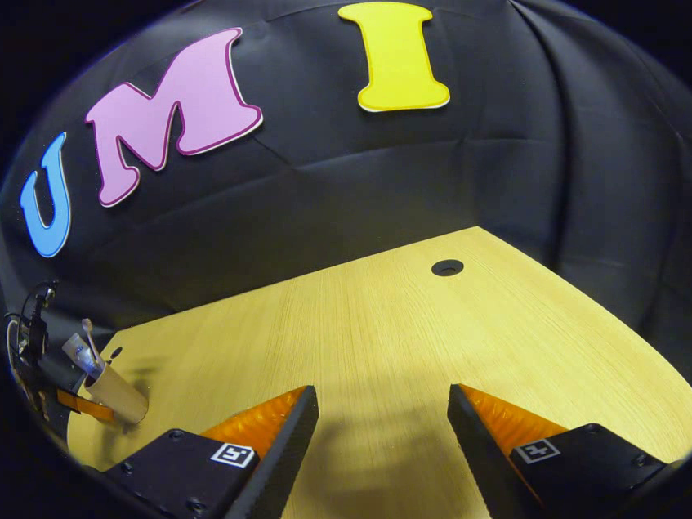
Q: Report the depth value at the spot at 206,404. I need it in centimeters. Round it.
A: 26 centimeters
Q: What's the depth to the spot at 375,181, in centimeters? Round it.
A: 45 centimeters
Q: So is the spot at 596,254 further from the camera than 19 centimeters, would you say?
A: yes
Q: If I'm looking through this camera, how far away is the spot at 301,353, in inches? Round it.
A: 12 inches
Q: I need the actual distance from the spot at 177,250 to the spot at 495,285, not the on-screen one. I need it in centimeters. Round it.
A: 58 centimeters
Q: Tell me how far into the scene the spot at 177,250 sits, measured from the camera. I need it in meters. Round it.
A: 0.46 meters
